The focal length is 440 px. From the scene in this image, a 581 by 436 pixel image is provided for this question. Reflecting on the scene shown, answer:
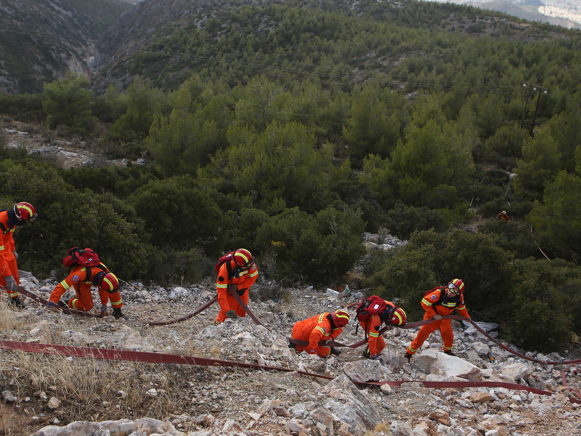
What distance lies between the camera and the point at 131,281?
909 cm

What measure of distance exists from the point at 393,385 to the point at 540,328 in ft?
13.8

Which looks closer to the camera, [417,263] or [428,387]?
[428,387]

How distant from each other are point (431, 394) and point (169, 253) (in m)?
6.44

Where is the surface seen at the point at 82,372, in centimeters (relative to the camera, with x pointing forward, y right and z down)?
(426, -198, 146)

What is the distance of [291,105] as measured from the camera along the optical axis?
26.4 m

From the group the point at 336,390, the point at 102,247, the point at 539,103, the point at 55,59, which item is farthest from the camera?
the point at 55,59

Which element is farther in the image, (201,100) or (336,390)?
(201,100)

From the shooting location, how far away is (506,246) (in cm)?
1469

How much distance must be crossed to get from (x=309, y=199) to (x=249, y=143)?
3.15m

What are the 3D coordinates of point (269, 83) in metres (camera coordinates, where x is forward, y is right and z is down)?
(30.10, -1.44, -9.42)

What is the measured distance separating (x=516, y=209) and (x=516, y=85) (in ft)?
71.7

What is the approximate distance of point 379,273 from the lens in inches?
389

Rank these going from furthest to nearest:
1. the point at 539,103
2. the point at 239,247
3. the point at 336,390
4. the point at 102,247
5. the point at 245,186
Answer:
the point at 539,103, the point at 245,186, the point at 239,247, the point at 102,247, the point at 336,390

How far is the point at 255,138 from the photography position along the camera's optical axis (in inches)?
676

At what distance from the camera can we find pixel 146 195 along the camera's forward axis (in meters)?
10.9

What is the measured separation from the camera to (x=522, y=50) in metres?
44.5

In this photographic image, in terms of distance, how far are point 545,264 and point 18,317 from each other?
35.8ft

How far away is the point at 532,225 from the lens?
16.9 m

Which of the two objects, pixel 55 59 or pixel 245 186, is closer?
pixel 245 186

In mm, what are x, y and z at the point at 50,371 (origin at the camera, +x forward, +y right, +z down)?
(4116, -2213, 1404)

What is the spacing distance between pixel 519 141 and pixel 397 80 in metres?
16.6

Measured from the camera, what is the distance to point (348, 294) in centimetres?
1037
